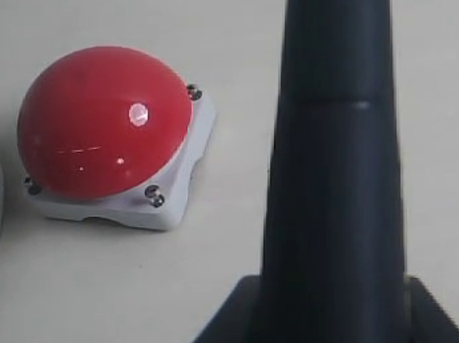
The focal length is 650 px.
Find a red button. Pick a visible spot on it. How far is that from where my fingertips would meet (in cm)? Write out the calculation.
Where the fingertips would meet: at (323, 313), depth ≈ 12.0 cm
Red button: at (107, 124), depth ≈ 32.5 cm
Forward = object depth − fingertip depth = 32.5 − 12.0 = 20.5 cm
Right of the fingertips ≈ -10.8 cm
Down from the fingertips ≈ -3.9 cm
Total distance = √(forward² + right² + down²) = √(20.5² + (-10.8)² + (-3.9)²) = 23.5 cm
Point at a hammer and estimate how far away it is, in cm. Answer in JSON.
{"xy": [337, 150], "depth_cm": 9.1}
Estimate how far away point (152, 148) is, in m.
0.336
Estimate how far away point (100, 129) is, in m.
0.324
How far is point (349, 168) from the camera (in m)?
0.089
